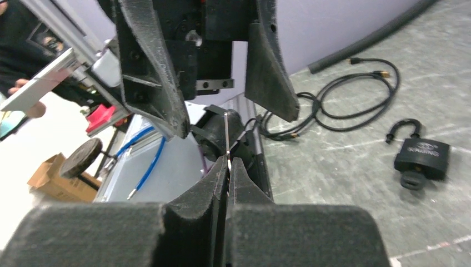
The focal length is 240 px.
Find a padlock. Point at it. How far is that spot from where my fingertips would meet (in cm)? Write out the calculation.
Where the fingertips would meet: pixel (230, 162), depth: about 14.9 cm
Padlock: pixel (421, 161), depth: about 30.7 cm
Forward = object depth - fingertip depth = 30.7 - 14.9 = 15.8 cm
Right of the fingertips: about 23.9 cm
Down from the fingertips: about 1.9 cm
Straight-line distance = sqrt(forward^2 + right^2 + down^2) = sqrt(15.8^2 + 23.9^2 + 1.9^2) = 28.7 cm
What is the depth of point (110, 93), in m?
0.498
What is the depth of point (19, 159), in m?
2.260
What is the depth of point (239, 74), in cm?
71.0
